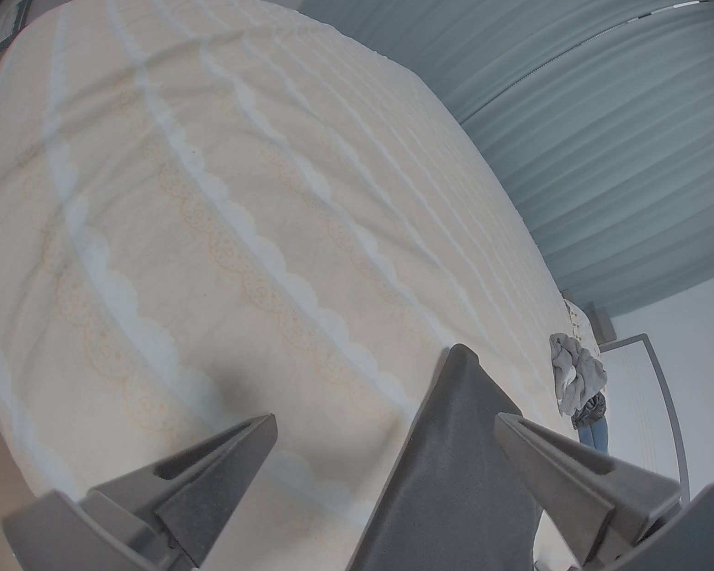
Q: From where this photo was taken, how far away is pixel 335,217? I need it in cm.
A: 18.9
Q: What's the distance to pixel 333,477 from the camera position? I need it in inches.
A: 4.0
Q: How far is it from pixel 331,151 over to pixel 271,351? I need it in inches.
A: 7.7
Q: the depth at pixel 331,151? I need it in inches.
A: 8.6
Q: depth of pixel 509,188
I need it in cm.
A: 122.7
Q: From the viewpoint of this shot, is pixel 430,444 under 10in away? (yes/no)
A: Yes.
